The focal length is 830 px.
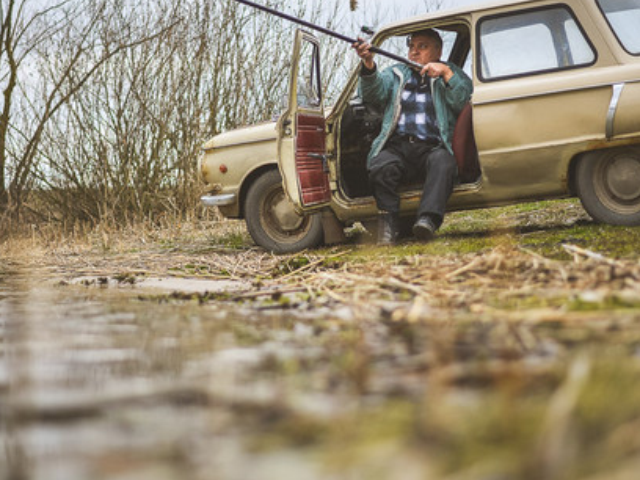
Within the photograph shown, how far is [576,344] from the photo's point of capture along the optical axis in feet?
6.49

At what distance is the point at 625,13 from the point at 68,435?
5837 millimetres

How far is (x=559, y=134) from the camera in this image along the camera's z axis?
235 inches

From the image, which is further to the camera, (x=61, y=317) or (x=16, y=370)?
(x=61, y=317)

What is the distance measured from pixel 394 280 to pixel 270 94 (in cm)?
910

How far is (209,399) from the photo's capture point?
1.60 meters

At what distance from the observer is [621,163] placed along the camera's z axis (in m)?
5.96

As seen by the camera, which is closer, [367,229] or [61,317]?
[61,317]

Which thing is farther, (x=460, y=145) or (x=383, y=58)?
(x=383, y=58)

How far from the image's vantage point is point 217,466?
3.94 ft

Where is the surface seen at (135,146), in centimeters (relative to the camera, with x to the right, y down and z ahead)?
(-260, -132, 1161)

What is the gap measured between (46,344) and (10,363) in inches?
10.7

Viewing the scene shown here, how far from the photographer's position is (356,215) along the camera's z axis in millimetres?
7106

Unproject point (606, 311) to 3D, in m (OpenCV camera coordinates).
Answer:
(0.82, 0.20, 2.38)

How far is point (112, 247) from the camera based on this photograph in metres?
9.26

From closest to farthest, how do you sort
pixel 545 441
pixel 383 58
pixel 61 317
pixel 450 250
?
1. pixel 545 441
2. pixel 61 317
3. pixel 450 250
4. pixel 383 58

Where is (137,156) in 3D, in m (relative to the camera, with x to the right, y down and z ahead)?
(-2.58, -1.19, 11.63)

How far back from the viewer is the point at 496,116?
20.1ft

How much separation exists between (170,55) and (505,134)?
6598 mm

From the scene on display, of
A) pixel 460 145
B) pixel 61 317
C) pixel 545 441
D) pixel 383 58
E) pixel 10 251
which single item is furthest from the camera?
pixel 383 58

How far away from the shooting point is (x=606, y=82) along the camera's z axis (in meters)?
5.79

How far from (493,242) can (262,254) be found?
2.21 m

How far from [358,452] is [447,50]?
6.34m
